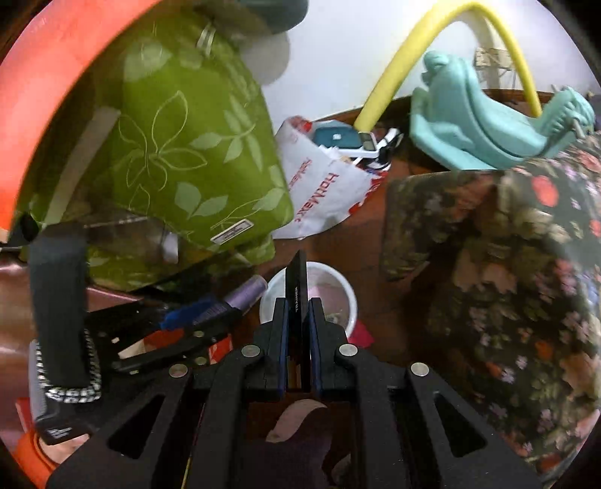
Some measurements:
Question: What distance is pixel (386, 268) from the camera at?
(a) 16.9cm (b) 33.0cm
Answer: b

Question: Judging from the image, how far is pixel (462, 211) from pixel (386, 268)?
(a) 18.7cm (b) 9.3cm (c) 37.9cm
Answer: a

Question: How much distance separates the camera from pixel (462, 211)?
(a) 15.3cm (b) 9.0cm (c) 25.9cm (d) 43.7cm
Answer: a

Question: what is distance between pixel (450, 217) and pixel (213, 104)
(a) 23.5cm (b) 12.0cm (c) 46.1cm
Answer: a

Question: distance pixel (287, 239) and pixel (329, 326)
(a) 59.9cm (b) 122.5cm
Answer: a

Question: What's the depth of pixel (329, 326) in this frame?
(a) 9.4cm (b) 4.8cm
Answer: a

